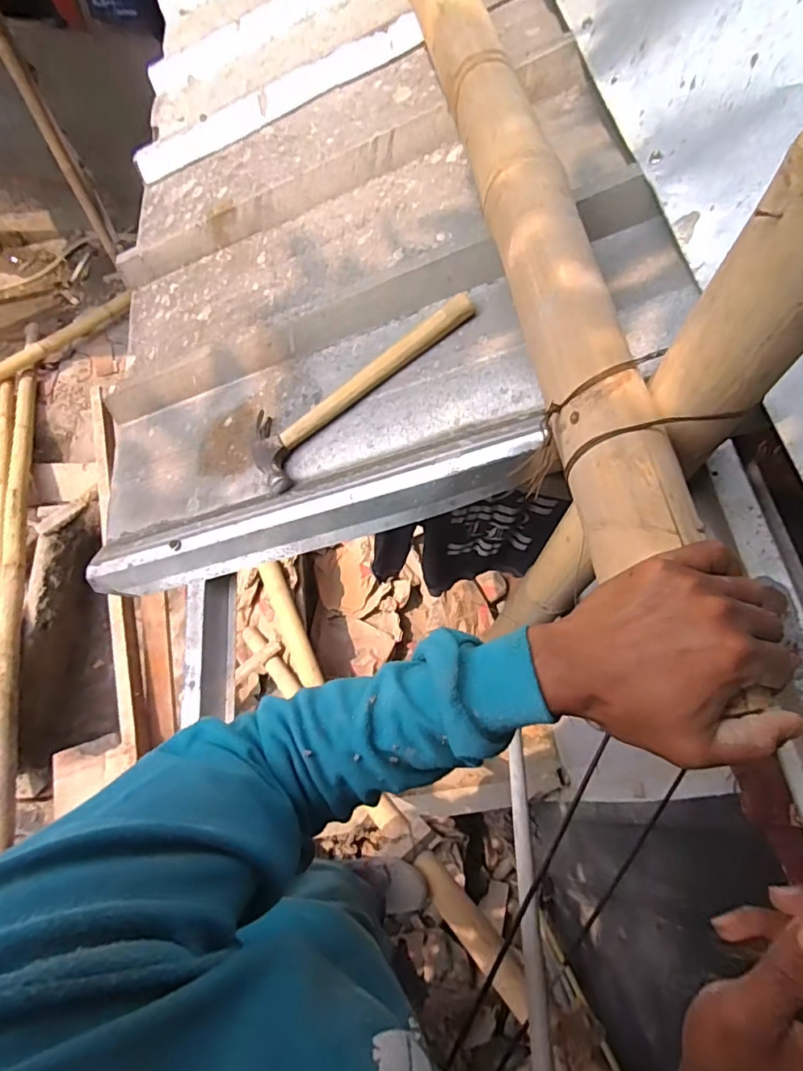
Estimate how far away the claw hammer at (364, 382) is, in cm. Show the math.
Opposite edges: (265, 485), (469, 295)
True span across the line of sight ≈ 31.2 cm
Span in pixels = √((469 - 265)² + (485 - 295)²) = 279 px
Focal length ≈ 530 px
Depth = focal length · true span / span in pixels = 530 · 31.2 / 279 = 59.3 cm
